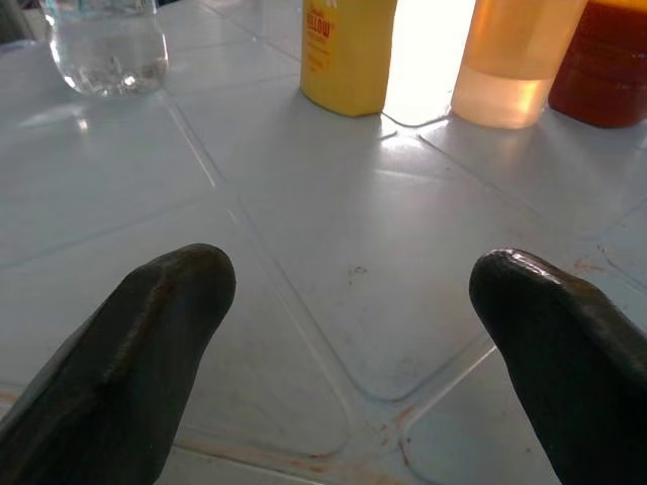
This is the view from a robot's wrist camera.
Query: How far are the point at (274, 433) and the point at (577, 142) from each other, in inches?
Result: about 8.8 inches
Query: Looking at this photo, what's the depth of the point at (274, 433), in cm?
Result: about 9.5 centimetres
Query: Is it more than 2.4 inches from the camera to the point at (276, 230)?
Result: yes
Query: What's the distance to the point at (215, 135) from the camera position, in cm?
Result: about 20.2 centimetres
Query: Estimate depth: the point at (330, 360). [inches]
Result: about 4.4 inches
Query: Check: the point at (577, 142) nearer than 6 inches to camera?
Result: no
